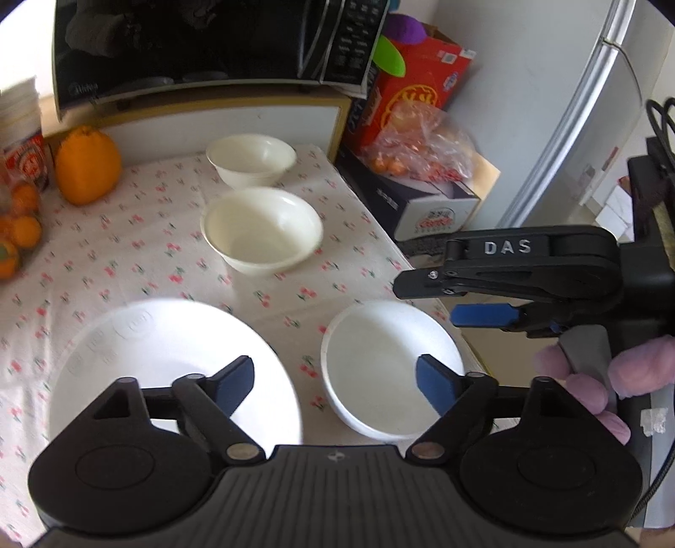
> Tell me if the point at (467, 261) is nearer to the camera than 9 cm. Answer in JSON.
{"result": false}
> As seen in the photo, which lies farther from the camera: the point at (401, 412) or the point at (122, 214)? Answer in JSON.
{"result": "point at (122, 214)"}
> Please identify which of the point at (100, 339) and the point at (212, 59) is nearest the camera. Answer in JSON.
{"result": "point at (100, 339)"}
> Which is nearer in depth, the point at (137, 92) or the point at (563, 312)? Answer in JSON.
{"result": "point at (563, 312)"}
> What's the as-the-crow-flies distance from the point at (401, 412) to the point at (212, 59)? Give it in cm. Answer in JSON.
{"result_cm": 43.9}
